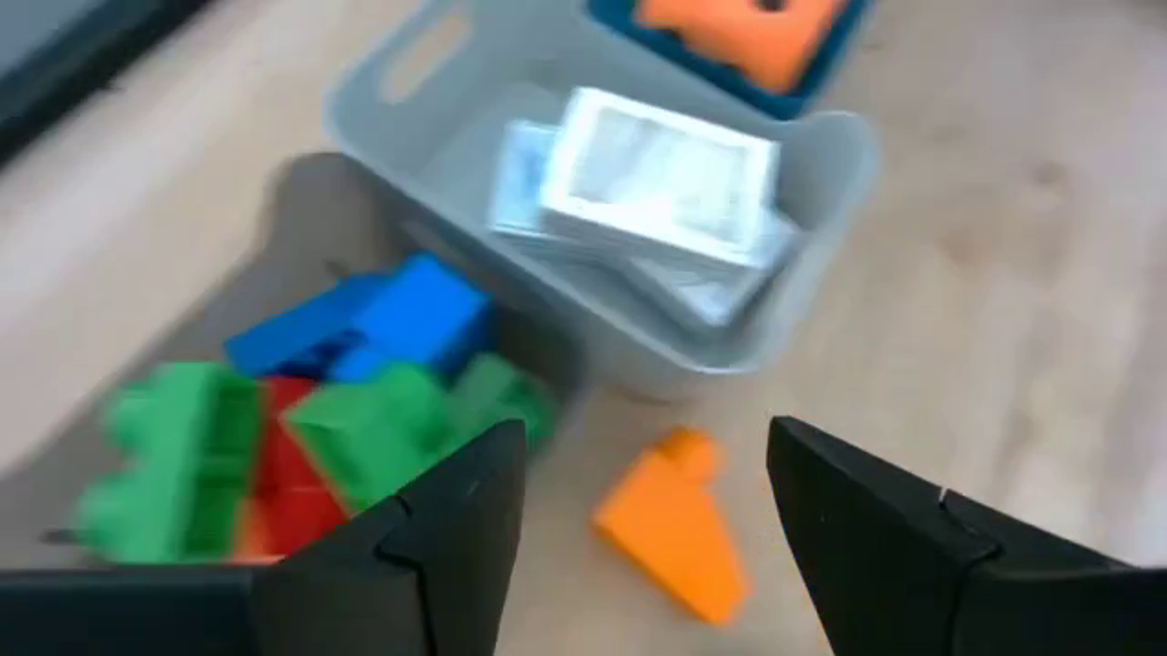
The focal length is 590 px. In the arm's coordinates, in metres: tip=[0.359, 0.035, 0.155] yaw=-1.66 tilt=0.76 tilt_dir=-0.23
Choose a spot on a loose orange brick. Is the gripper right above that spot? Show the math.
Loose orange brick: pixel (673, 540)
Where the gripper would land: (563, 523)
Gap right in the picture ~ 0.040 m
Gap up in the picture ~ -0.009 m
Picture right, in the arm's axes = (cos(yaw), sin(yaw)) = (cos(-1.66), sin(-1.66)) = (-0.089, -0.996)
Picture up, in the arm's axes = (-sin(yaw), cos(yaw)) = (0.996, -0.089)
Move = gap right * picture right + gap up * picture up = 0.040 * (-0.089, -0.996) + (-0.009) * (0.996, -0.089) = (-0.013, -0.039) m
New position = tip + move = (0.359, 0.035) + (-0.013, -0.039) = (0.346, -0.004) m
Length of the move = sqrt((-0.013)**2 + (-0.039)**2) = 0.041 m
Lined up (within 0.02 m)? 0.041 >= 0.02, so no
